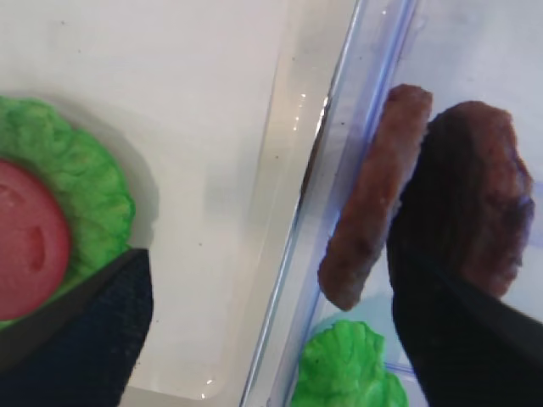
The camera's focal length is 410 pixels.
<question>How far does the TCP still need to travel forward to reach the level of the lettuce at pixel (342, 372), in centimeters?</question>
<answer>The lettuce at pixel (342, 372) is 6.8 centimeters ahead.</answer>
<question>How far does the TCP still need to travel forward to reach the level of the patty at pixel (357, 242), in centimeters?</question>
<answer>The patty at pixel (357, 242) is 0.9 centimeters ahead.</answer>
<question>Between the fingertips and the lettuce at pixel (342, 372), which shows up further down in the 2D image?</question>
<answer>In the 2D image, the lettuce at pixel (342, 372) appears further down.</answer>
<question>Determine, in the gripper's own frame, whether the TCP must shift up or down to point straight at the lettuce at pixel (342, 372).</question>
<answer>Go down.</answer>
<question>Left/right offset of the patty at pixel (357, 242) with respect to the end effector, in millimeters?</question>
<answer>27 millimeters to the right or so.</answer>
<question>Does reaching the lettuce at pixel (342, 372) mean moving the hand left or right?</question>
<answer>Easy: right.</answer>
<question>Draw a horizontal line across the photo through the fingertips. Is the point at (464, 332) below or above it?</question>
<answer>The point at (464, 332) appears below the fingertips in the photo.</answer>
